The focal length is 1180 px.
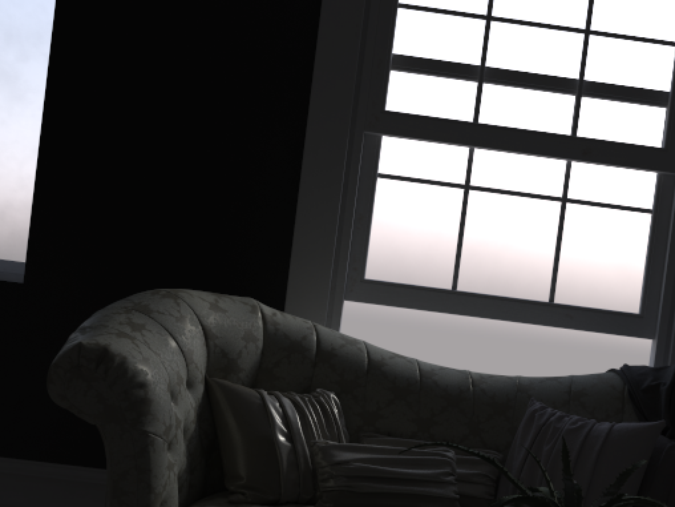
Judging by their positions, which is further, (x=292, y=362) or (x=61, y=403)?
(x=292, y=362)

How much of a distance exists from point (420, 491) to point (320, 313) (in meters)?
1.28

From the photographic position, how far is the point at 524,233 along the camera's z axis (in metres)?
5.11

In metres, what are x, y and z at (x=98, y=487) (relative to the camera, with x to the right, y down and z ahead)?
(-1.03, 1.01, 5.13)

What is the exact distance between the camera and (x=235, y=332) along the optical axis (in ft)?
14.1

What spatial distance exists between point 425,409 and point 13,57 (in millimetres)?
2614

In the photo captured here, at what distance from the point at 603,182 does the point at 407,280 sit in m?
0.96

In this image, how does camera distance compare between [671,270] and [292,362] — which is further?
[671,270]

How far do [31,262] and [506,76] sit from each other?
86.3 inches

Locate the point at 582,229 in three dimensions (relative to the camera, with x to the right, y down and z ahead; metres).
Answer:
(1.07, -0.11, 5.10)

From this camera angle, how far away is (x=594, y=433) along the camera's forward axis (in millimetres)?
4082

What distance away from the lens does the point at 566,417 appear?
13.9 ft

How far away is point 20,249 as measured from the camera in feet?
18.3

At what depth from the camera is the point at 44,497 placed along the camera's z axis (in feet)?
16.9

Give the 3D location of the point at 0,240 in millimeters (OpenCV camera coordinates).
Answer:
(-1529, -51, 5591)

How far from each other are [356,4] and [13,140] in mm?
1722

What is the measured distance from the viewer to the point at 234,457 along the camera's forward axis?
13.1 feet

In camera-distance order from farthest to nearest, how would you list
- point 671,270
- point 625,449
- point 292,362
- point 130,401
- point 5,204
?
point 5,204
point 671,270
point 292,362
point 625,449
point 130,401

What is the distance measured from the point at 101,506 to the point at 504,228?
212 centimetres

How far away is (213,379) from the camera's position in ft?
13.6

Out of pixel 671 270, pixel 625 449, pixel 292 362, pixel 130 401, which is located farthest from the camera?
pixel 671 270

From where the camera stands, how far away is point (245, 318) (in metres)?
4.36

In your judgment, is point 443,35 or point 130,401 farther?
point 443,35
